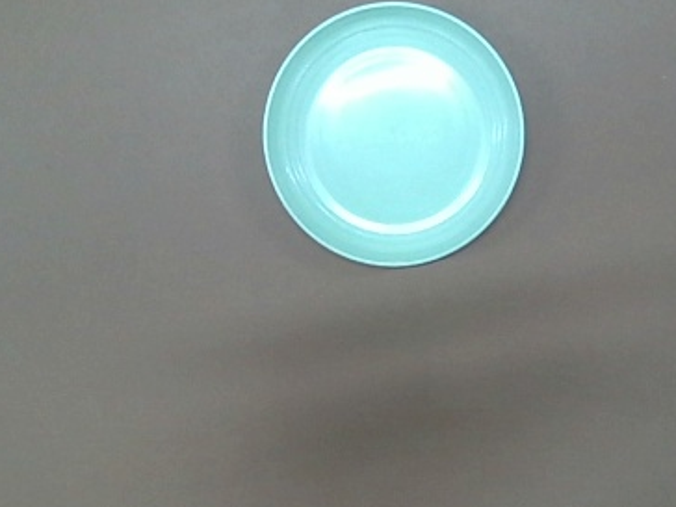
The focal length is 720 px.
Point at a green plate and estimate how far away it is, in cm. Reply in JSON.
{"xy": [394, 134], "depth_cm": 56.4}
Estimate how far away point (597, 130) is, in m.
0.566
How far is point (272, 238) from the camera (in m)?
0.583
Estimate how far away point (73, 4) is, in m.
0.554
